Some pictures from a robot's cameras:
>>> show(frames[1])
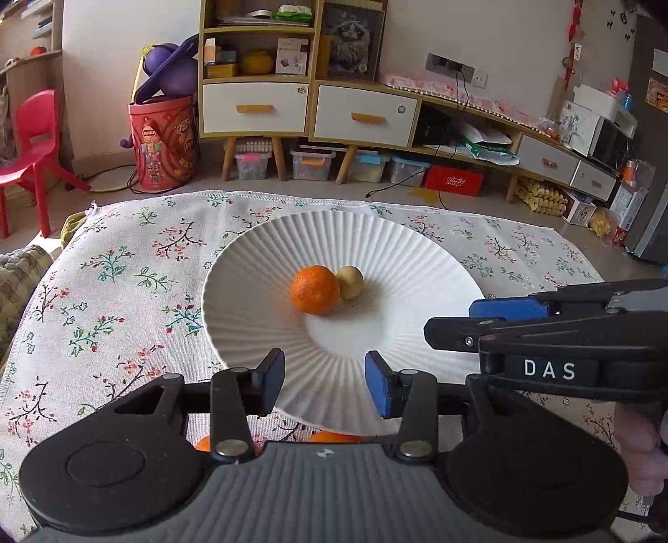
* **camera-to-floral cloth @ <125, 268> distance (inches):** 10
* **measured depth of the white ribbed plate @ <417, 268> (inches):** 10
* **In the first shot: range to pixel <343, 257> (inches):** 11
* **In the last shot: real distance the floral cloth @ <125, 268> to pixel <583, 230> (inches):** 81
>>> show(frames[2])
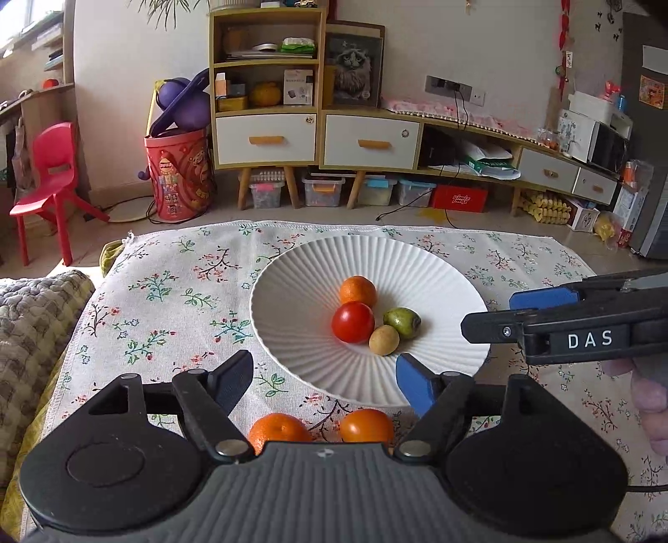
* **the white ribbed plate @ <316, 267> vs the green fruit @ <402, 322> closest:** green fruit
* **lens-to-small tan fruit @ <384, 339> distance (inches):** 10
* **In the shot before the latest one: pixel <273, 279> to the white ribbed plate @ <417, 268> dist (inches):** 5
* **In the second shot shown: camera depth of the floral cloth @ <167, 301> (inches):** 11
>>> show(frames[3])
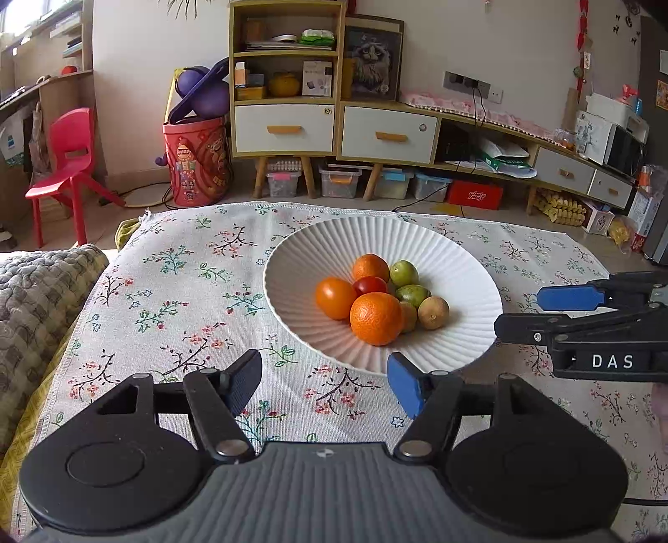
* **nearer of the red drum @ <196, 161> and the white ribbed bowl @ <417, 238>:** white ribbed bowl
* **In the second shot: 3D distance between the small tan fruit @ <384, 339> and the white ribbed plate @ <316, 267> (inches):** 4
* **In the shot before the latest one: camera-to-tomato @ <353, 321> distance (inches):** 10
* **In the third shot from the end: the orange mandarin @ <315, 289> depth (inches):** 9
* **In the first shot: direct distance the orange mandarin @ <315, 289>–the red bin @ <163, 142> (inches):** 40
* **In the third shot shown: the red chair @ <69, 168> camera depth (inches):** 34
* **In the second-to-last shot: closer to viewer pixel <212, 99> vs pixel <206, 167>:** pixel <212, 99>
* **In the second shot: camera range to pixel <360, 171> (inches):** 45
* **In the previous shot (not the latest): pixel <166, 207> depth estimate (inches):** 43
